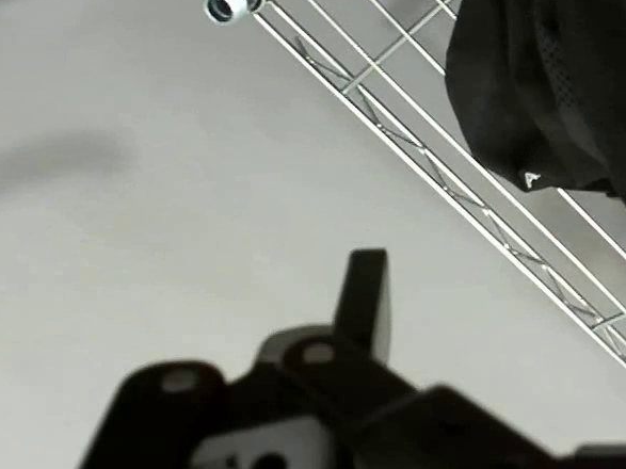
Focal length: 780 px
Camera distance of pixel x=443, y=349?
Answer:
~82 centimetres
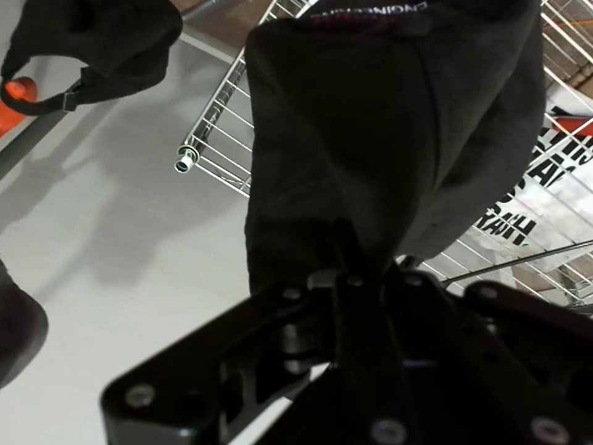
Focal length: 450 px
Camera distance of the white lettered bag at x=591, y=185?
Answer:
~85 centimetres
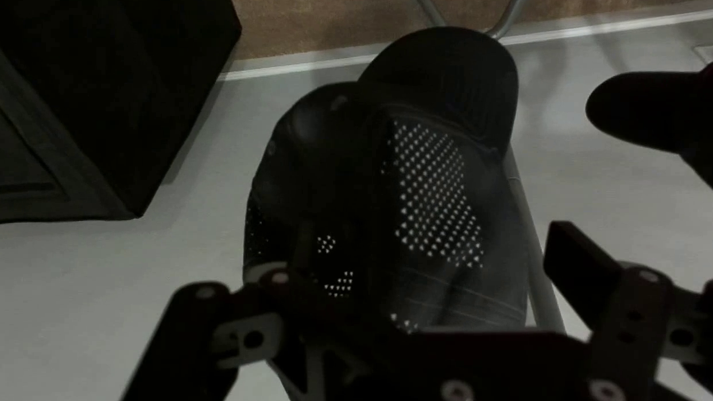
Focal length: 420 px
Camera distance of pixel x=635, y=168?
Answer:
~77 centimetres
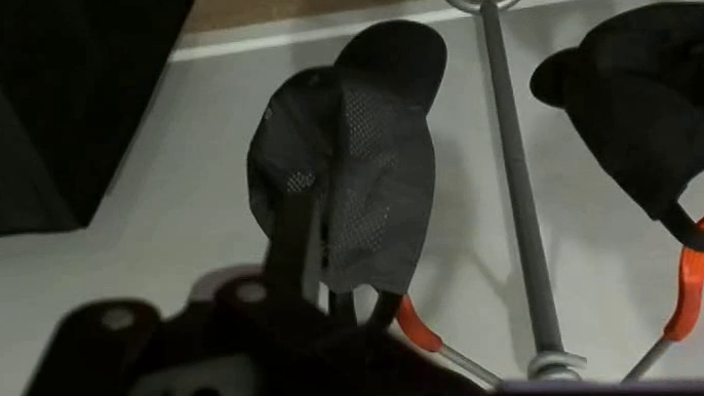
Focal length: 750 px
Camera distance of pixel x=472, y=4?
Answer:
~126 centimetres
